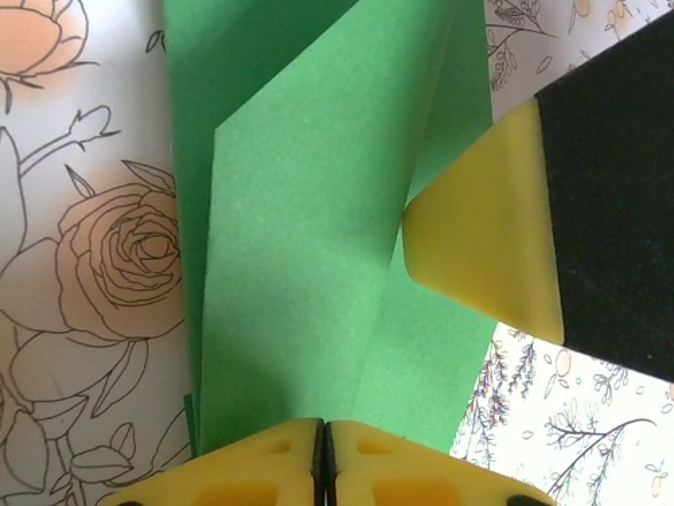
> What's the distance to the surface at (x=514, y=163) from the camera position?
77 mm
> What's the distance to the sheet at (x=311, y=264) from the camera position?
97 mm
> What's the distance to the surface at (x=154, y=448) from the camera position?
87 mm
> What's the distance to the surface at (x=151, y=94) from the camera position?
88 mm
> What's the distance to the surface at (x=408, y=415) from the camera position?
122 mm
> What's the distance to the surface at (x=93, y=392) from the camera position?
81 mm
